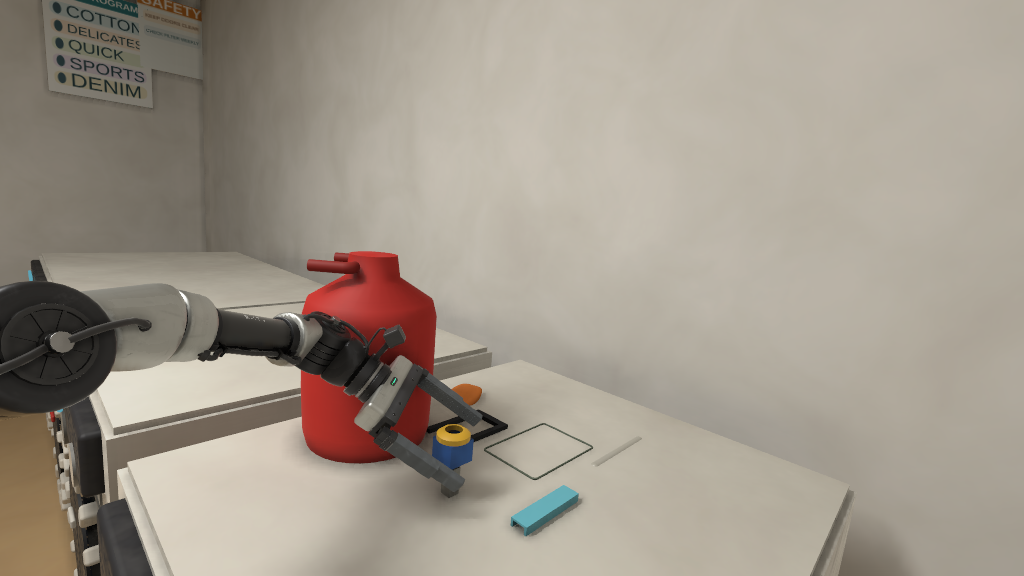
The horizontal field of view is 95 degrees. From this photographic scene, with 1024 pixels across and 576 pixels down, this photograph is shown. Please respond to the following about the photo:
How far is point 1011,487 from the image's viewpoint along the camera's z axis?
837 mm

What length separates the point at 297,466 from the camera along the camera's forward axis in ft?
2.528

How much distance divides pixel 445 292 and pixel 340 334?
1.235 metres

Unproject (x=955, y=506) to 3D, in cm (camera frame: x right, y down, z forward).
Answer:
(84.2, 41.5, 88.9)

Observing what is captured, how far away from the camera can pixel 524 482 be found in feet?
2.561

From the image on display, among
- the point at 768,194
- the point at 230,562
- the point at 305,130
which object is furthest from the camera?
the point at 305,130

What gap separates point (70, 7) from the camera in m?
3.332

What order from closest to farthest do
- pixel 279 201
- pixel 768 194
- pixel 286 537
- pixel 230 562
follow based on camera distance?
pixel 230 562, pixel 286 537, pixel 768 194, pixel 279 201

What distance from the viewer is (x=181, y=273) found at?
2.267 metres

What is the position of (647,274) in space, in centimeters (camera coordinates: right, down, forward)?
(37.4, -3.7, 129.2)

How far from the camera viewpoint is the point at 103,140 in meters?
3.601

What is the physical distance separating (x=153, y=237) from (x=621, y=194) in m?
4.219

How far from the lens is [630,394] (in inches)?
53.26

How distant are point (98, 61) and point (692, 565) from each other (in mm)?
4836

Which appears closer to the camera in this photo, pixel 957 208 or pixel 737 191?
pixel 957 208

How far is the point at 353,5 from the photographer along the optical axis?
224.7 centimetres

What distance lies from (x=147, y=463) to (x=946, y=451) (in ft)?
4.644

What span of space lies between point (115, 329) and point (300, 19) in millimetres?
2870

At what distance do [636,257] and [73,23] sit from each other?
443.1 cm

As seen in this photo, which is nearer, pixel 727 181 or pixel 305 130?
pixel 727 181

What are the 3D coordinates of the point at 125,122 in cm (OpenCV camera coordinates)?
(-303.2, -129.8, 367.4)

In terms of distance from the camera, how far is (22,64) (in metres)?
3.234

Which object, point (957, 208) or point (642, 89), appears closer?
point (957, 208)
